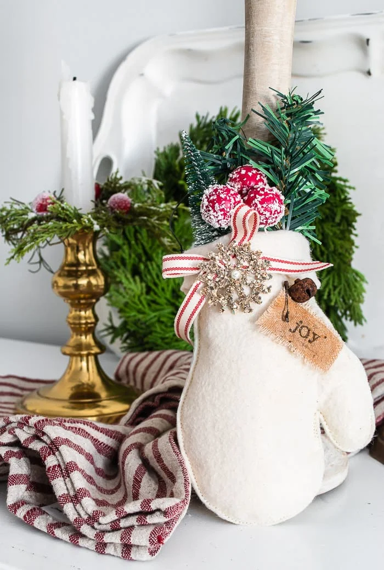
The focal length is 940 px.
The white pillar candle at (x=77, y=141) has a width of 24 millimetres.
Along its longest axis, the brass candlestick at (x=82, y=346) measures 151 millimetres.
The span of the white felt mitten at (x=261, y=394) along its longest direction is 197 millimetres.
